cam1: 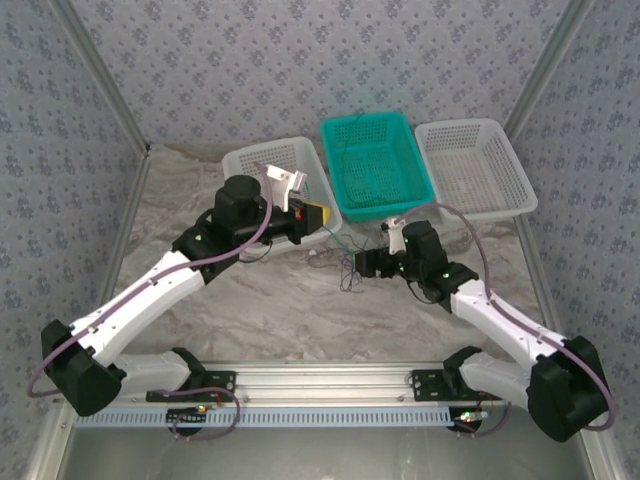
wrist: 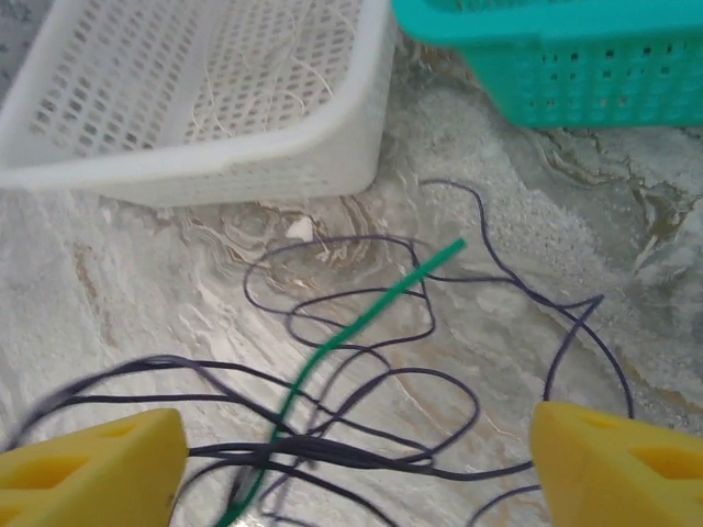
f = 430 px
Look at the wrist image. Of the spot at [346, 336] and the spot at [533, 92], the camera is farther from the spot at [346, 336].
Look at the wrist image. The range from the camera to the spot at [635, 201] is 21 cm.
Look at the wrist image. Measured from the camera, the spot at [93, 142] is 31 cm away.
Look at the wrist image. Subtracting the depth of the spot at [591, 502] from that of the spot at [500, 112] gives 19 cm.
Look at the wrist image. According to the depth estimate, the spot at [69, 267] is 36 cm from the camera.
